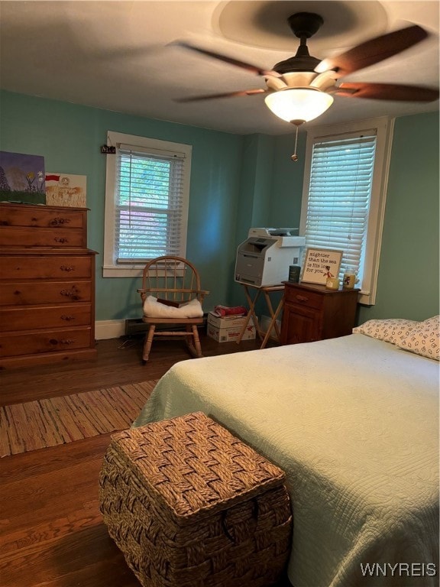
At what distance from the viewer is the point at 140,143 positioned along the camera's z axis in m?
4.14

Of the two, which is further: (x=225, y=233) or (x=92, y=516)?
(x=225, y=233)

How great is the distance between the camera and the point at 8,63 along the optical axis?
2.78 meters

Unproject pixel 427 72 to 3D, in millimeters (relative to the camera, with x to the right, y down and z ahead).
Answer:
(1192, -1271, 2447)

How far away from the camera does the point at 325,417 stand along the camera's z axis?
1698mm

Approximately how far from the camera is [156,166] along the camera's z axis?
4.32 meters

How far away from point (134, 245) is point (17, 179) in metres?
1.22

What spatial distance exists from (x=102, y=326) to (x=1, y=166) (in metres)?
1.70

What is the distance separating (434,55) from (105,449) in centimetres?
273

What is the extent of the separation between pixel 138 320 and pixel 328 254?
2013 millimetres

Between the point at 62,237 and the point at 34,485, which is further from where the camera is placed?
the point at 62,237

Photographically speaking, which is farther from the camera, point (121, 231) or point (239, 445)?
point (121, 231)

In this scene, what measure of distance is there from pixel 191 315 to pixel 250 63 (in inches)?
82.4

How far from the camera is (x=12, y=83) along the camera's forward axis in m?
3.27

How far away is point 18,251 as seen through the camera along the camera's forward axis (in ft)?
11.1

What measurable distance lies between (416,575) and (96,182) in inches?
149

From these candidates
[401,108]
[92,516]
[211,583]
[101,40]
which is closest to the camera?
[211,583]

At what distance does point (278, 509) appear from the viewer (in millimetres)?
1397

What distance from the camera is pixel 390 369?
2.36 m

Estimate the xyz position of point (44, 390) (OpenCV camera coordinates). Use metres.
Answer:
(-1.25, 0.70, 3.04)

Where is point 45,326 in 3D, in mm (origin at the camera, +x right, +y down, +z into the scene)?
(-1449, 276, 3535)

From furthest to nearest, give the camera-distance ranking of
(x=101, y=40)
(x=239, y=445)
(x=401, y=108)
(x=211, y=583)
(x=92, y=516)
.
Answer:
(x=401, y=108), (x=101, y=40), (x=92, y=516), (x=239, y=445), (x=211, y=583)

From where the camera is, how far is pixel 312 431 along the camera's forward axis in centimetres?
158
